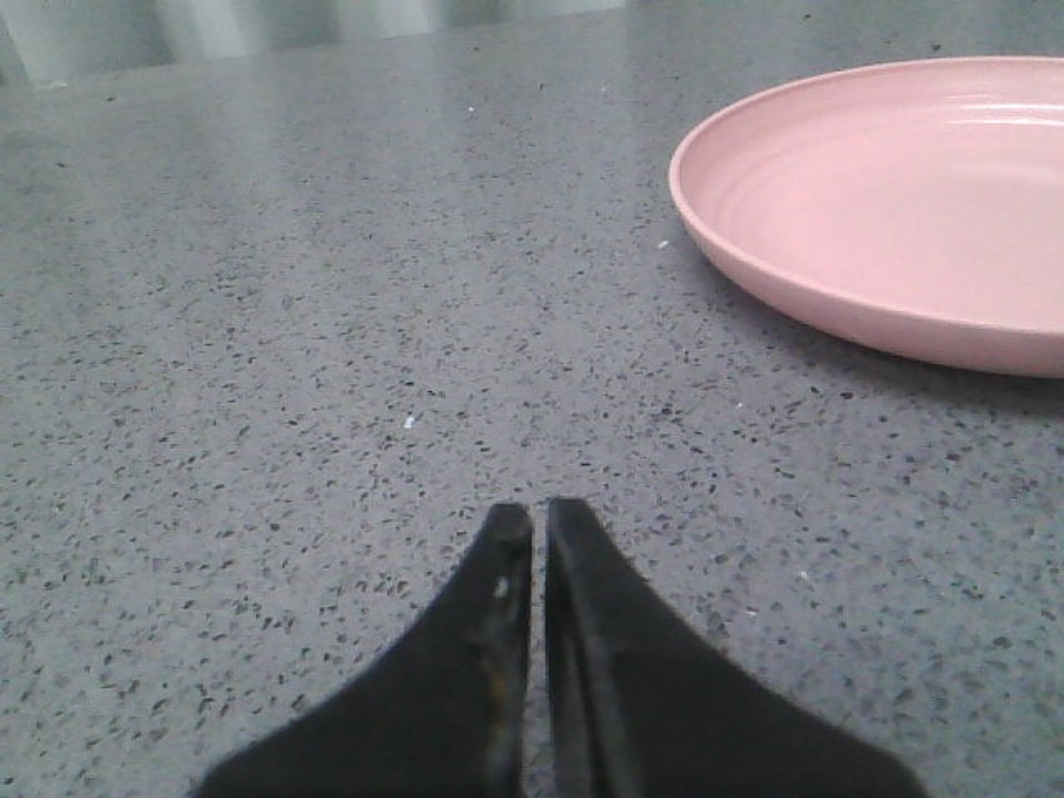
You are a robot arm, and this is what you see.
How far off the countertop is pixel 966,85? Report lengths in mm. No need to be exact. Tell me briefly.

It's 22 millimeters up.

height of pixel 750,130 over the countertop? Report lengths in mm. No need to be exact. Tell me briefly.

Its height is 22 millimeters.

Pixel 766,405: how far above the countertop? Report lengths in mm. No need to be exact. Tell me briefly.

Its height is 0 millimeters.

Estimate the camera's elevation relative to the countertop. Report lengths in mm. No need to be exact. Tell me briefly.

It's 133 millimeters up.

